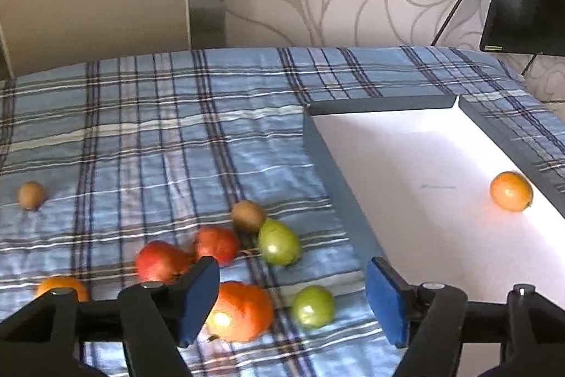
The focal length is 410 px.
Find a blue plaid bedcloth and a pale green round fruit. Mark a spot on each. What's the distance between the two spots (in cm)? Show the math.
Blue plaid bedcloth: pixel (19, 132), depth ≈ 37.5 cm
Pale green round fruit: pixel (314, 307), depth ≈ 23.2 cm
Difference across the image ≈ 33.2 cm
Depth difference = 37.5 - 23.2 = 14.3 cm
Distance = sqrt(difference across the image^2 + depth difference^2) = sqrt(33.2^2 + 14.3^2) = 36.1 cm
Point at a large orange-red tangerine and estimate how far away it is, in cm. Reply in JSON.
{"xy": [241, 312], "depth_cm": 21.8}
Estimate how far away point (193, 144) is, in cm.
37.7
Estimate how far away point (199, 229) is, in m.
0.27
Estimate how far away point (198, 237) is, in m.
0.26
